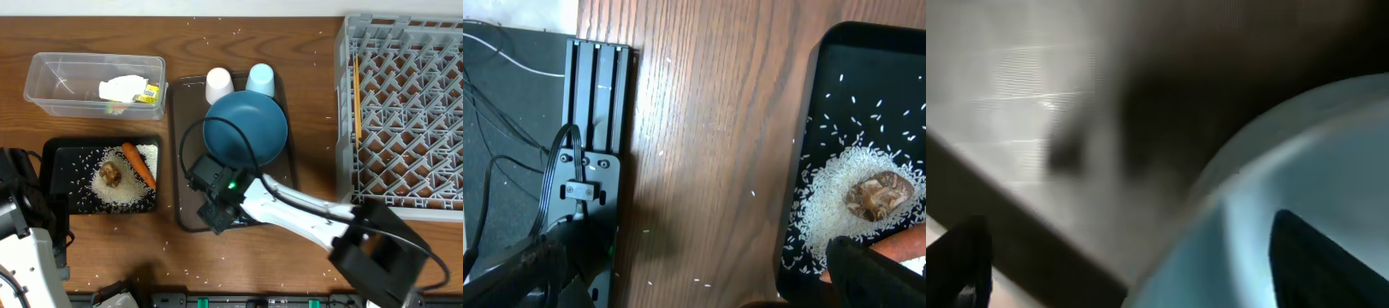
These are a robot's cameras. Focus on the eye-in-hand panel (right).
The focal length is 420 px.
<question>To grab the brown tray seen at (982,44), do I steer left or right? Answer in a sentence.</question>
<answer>The side of the gripper that the brown tray seen at (982,44) is on is the left.</answer>
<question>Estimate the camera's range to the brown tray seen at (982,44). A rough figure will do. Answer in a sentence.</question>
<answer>Looking through the camera, the brown tray seen at (982,44) is about 11 cm away.</answer>
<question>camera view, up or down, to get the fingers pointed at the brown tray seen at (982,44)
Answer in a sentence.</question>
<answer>Aiming the end effector at the brown tray seen at (982,44) requires, in the camera image, a move up.</answer>
